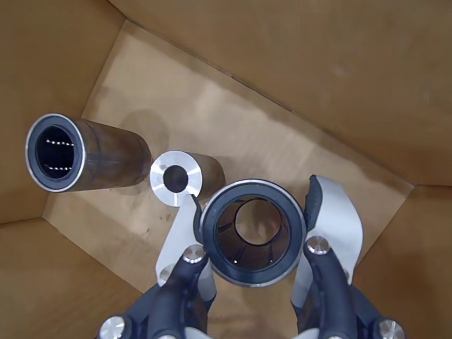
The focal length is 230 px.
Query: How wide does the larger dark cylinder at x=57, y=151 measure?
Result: around 4.6 centimeters
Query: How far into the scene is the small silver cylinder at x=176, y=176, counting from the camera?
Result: around 15.9 centimeters
